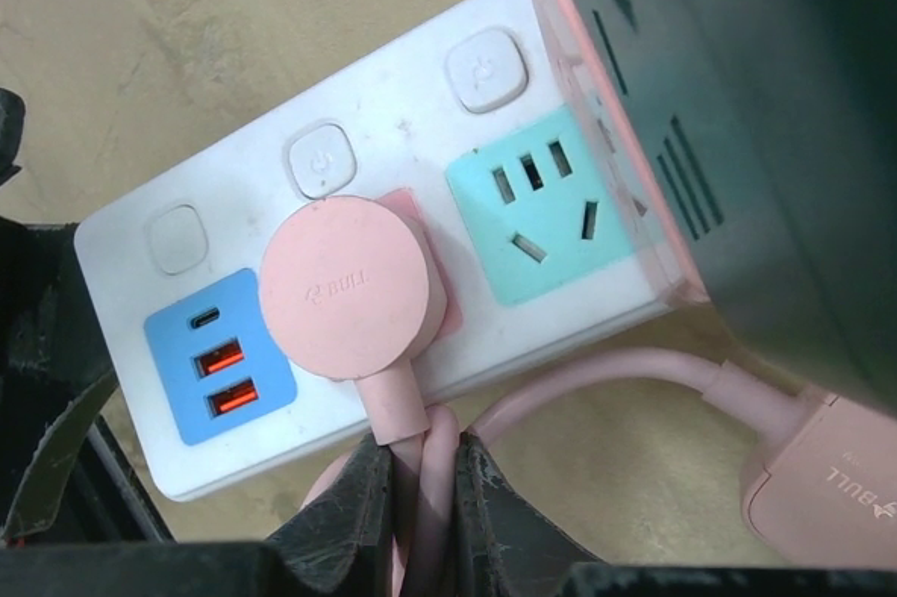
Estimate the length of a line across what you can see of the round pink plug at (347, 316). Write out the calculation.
Physical size ≈ 3.4 cm
Endpoints: (261, 304), (436, 330)
Size in pixels = sqrt((436 - 261)^2 + (330 - 304)^2) = 177 px
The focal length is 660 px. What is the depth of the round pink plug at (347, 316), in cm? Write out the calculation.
Distance from the camera = focal length * physical size / size in pixels = 660 * 3.4 / 177 = 12.7 cm
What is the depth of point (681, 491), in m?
0.198
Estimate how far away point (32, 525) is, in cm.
20.5
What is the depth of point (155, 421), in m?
0.160
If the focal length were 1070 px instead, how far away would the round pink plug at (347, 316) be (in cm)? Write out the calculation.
Distance from the camera = focal length * physical size / size in pixels = 1070 * 3.4 / 177 = 20.6 cm
